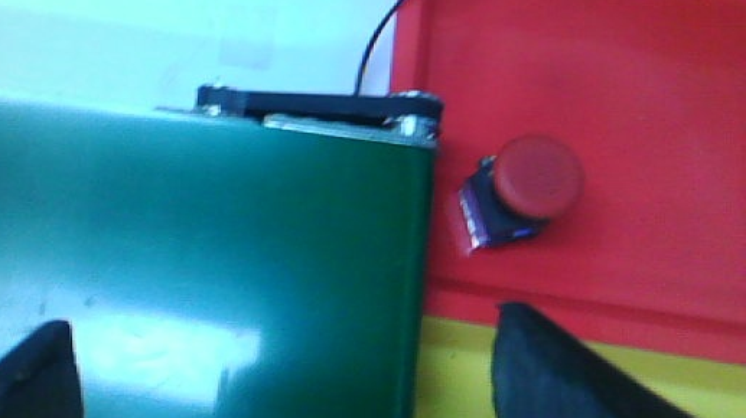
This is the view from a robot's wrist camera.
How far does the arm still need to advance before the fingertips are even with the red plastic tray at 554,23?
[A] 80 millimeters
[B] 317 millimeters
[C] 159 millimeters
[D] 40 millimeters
[B]
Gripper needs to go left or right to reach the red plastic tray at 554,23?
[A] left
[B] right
[B]
